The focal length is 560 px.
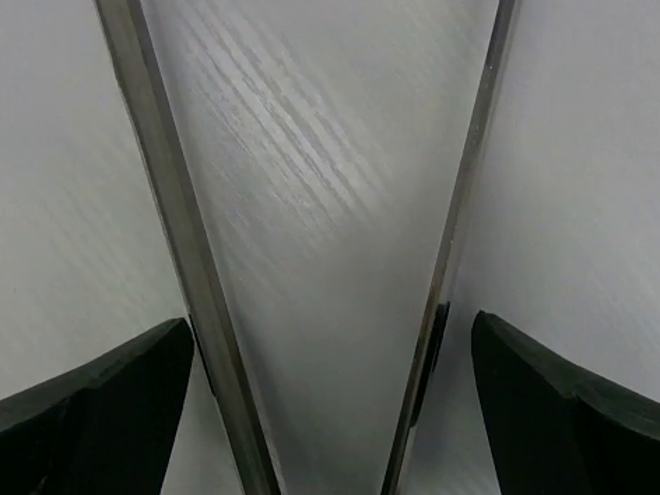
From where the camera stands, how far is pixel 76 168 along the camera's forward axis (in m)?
0.16

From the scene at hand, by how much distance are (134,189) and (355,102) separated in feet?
0.22

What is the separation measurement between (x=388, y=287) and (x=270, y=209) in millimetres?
40

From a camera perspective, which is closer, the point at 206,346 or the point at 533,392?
the point at 533,392

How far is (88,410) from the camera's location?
0.296 ft

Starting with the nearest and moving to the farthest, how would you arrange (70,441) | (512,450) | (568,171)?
(70,441) → (512,450) → (568,171)

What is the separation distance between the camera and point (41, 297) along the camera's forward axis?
164mm

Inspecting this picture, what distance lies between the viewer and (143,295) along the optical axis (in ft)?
0.53

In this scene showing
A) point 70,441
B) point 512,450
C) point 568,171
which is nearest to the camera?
point 70,441

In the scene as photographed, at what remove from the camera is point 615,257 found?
0.15m

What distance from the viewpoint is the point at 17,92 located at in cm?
16.2

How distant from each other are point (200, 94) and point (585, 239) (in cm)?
11.4

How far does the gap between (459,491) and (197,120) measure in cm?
12.8

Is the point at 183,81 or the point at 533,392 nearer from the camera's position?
the point at 533,392

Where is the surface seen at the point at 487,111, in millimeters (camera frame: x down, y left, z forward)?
(-37, -43, 150)

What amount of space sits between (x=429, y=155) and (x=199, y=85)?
0.07 meters

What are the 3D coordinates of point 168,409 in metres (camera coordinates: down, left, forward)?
(0.037, 0.037, 0.128)

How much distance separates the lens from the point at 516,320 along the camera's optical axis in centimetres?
15.1

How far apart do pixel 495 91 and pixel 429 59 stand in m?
0.02

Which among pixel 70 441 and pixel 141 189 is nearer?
pixel 70 441

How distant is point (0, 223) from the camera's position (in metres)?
0.16

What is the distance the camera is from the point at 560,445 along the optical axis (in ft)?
0.28

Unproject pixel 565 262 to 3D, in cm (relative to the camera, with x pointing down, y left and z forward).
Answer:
(0.4, -6.5, 14.9)
